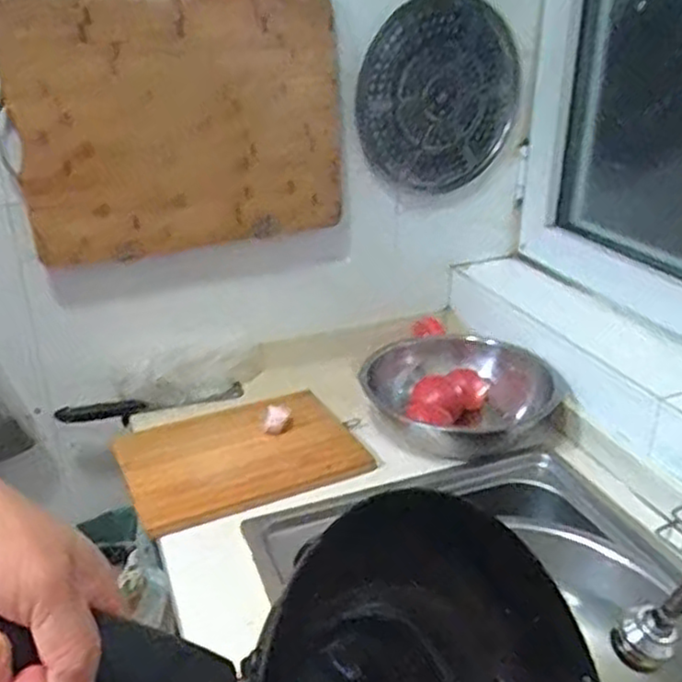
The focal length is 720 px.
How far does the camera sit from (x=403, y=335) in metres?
1.259

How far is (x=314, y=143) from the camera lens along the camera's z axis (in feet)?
3.625

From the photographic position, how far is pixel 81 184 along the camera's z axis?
100.4 cm

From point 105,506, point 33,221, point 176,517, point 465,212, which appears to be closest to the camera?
point 176,517

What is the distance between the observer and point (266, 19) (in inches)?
40.41

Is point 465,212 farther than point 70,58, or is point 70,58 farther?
point 465,212

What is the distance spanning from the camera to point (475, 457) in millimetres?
998

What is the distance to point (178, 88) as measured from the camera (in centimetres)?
100.7

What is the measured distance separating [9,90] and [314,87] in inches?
16.55

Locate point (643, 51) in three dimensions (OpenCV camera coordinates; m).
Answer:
(0.492, -0.471, 1.173)

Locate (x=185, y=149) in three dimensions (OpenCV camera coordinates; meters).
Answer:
(-0.223, -0.274, 1.033)

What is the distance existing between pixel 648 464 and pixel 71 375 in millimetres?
874

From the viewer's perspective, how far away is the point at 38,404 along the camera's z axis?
116.5cm

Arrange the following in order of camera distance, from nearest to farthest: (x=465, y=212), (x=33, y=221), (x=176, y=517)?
(x=176, y=517) < (x=33, y=221) < (x=465, y=212)

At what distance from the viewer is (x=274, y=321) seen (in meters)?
1.265

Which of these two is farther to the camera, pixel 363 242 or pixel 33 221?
pixel 363 242

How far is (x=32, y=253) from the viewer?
1.030 metres

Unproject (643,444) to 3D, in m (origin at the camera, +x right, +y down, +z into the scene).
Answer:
(0.397, 0.135, 0.945)

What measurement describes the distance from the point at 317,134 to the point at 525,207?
43.7 centimetres

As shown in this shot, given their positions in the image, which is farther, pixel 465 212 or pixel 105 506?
pixel 465 212

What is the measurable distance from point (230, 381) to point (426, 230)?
0.442 meters

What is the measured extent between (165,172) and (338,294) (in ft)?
1.267

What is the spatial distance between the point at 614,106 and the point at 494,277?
35.6 cm
